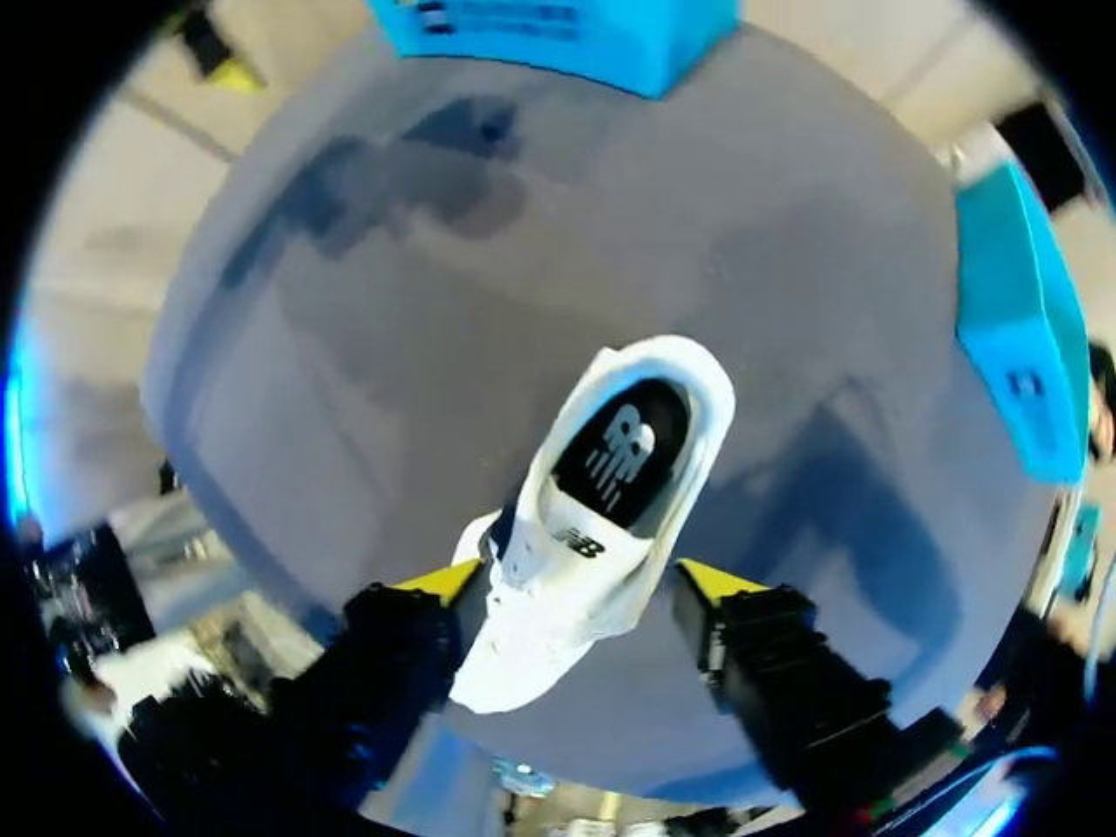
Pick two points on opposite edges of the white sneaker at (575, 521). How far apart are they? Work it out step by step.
Real size ≈ 7.3 cm
Opposite edges: (525, 483), (656, 582)
Size in the image = √((656 − 525)² + (582 − 483)²) = 164 px
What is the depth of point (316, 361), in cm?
25.3
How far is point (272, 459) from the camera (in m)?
0.257
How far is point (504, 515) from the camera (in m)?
0.247
